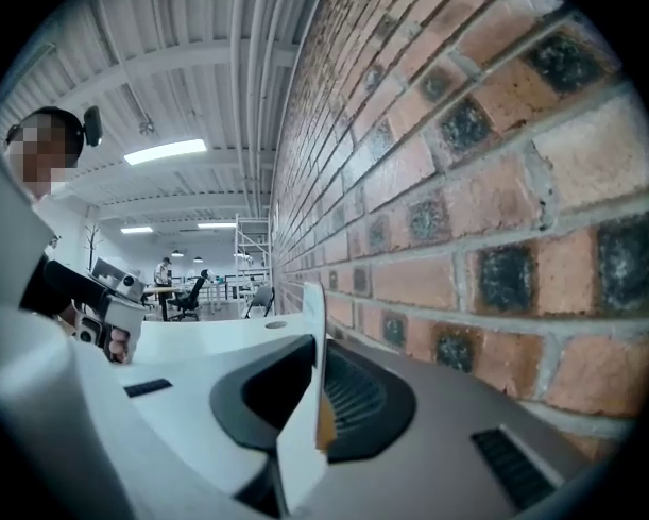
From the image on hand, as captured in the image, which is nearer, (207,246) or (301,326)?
(301,326)

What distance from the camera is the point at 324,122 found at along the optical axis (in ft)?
1.128

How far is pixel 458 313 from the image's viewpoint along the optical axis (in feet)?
0.356

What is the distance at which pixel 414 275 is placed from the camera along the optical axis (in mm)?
153

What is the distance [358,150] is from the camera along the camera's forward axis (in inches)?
8.95

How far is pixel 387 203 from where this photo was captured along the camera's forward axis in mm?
184

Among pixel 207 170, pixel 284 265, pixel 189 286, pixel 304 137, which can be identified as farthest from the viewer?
pixel 189 286

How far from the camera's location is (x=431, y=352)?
129 millimetres

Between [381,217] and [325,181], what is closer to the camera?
[381,217]

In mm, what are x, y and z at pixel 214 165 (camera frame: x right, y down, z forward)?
(-1829, -1572, 2089)

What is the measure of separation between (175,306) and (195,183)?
2.821 m

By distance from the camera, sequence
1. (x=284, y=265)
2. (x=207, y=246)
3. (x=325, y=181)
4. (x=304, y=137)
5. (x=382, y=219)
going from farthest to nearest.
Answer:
1. (x=207, y=246)
2. (x=284, y=265)
3. (x=304, y=137)
4. (x=325, y=181)
5. (x=382, y=219)

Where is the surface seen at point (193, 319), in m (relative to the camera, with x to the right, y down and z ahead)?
(-2.760, 1.287, 2.712)

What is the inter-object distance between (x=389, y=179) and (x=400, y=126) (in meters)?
0.066

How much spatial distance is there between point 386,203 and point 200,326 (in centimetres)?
50.1

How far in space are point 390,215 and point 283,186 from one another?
3.940 feet

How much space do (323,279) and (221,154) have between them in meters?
2.991

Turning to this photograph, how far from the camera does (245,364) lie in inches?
2.51

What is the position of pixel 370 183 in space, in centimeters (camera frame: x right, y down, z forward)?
(6.6, -10.9, 21.2)

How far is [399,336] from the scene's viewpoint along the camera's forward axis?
0.171 metres

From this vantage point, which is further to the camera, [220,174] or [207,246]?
[207,246]

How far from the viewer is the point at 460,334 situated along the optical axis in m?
0.105

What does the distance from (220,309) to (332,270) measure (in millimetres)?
4486
